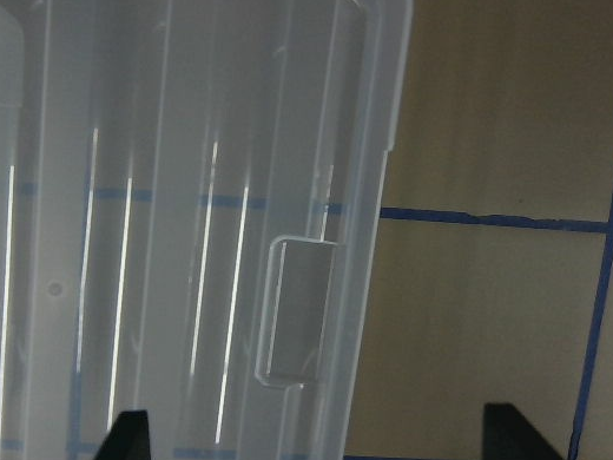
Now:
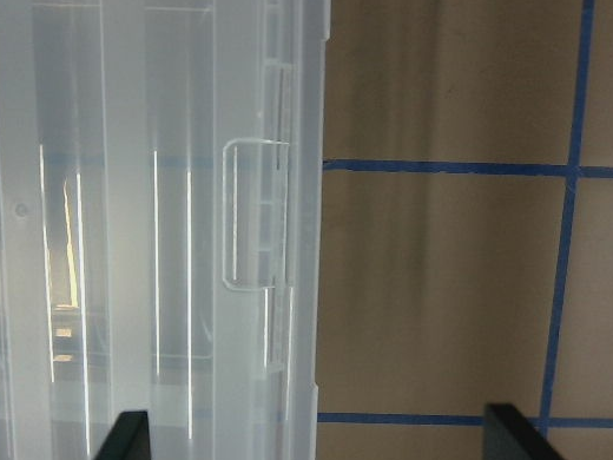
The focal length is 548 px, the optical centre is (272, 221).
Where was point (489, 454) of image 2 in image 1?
on the gripper
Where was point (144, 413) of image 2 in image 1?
on the gripper
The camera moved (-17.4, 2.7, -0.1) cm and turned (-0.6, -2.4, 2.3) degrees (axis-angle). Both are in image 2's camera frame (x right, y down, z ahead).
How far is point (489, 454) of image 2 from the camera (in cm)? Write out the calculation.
Match in image 1: it moves with the camera, so can't triangulate
Depth ~ 14.1 cm
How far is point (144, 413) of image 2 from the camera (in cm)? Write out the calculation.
Match in image 1: it moves with the camera, so can't triangulate
Depth ~ 14.1 cm
